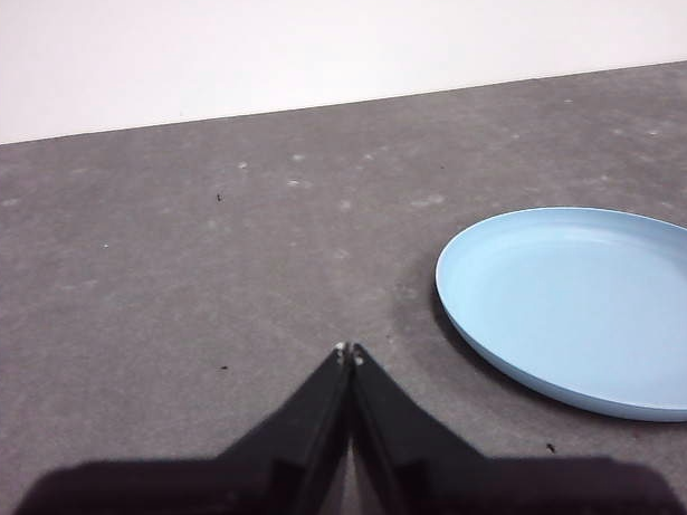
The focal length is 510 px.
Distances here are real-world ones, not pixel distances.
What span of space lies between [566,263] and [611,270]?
0.095 feet

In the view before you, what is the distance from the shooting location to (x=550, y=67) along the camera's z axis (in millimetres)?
805

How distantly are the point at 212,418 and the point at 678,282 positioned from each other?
12.11 inches

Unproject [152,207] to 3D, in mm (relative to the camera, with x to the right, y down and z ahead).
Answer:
(-186, -49, 497)

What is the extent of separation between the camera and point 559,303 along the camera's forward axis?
1.078 feet

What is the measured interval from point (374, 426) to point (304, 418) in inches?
0.50

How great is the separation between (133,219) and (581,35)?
71.6 cm

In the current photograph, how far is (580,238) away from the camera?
1.264 ft

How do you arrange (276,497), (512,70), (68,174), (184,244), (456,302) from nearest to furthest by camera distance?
(276,497) < (456,302) < (184,244) < (68,174) < (512,70)

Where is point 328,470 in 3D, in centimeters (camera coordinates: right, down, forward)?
(-0.3, 4.0, 9.4)

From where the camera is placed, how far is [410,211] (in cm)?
46.1

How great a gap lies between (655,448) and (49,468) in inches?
11.49

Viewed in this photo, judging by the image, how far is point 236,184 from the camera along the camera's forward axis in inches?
21.03

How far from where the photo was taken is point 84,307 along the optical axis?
36.2 centimetres

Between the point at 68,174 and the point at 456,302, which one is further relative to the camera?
the point at 68,174

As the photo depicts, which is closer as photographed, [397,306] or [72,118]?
[397,306]

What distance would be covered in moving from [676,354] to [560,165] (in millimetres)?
289

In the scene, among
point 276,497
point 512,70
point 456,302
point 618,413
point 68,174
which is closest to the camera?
point 276,497

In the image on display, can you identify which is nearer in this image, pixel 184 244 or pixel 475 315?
pixel 475 315

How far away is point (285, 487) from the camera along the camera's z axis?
0.205 ft

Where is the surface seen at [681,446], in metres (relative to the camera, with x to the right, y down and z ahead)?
(0.161, 0.090, 0.239)

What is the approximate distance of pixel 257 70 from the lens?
2.347ft

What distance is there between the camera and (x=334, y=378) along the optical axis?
109 mm
